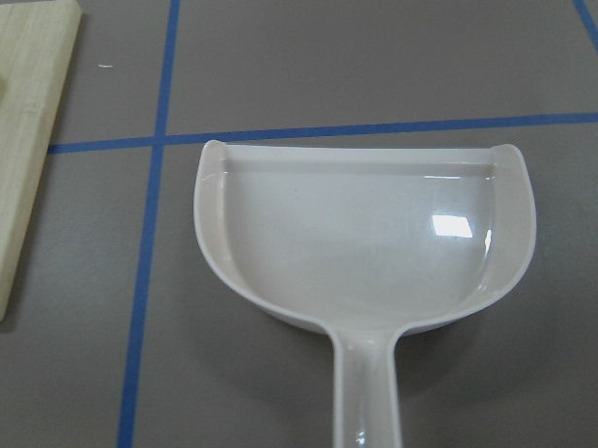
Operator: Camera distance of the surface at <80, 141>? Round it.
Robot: approximately 39 cm
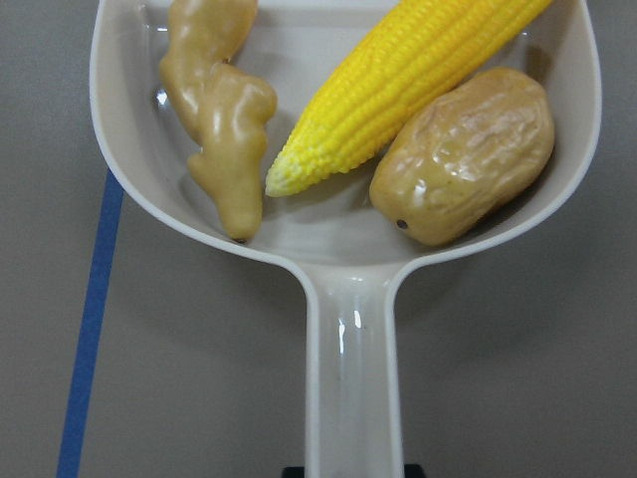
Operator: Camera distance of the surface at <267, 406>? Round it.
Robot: approximately 22 cm
